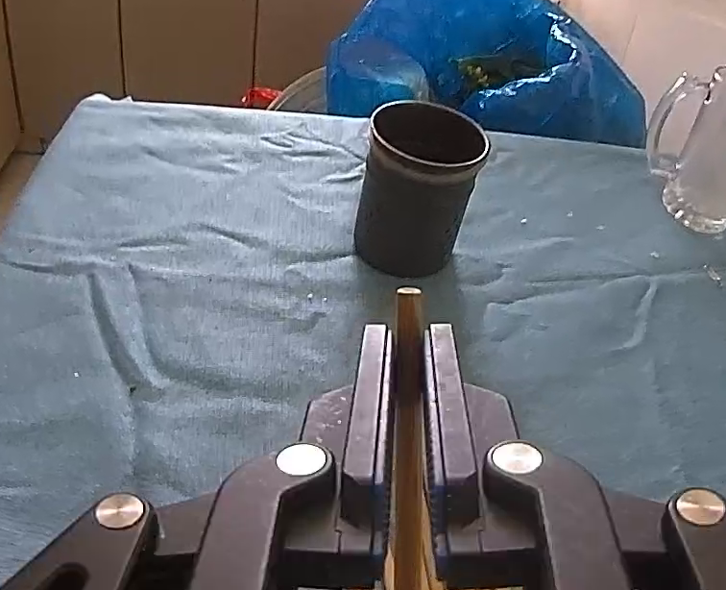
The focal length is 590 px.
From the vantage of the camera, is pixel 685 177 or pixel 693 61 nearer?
pixel 685 177

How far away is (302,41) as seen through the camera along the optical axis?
1.40 m

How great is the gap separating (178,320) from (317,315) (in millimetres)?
90

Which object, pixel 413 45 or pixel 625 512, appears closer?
pixel 625 512

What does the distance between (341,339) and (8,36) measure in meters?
1.50

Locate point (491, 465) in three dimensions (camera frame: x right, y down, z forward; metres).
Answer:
(0.018, 0.025, 0.081)

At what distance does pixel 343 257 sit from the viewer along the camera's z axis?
428mm

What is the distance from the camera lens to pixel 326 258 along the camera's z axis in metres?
0.42

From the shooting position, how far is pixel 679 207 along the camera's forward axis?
1.721 feet

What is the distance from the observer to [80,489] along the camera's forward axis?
0.900ft

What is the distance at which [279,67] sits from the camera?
4.758 feet

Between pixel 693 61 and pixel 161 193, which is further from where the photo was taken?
pixel 693 61

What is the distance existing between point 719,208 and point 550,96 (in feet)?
0.77

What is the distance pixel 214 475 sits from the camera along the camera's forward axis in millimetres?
297

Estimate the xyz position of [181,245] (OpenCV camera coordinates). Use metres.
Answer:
(-0.131, -0.032, 0.411)

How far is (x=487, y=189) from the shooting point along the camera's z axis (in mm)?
511

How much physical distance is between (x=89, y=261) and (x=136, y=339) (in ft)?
0.26

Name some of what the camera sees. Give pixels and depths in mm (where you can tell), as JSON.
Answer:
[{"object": "blue-clothed worktop", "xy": [126, 316], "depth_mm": 358}, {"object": "dark holder cup", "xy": [420, 185], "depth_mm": 363}, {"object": "single chopstick", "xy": [409, 412]}, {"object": "glass mug", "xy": [713, 152]}]
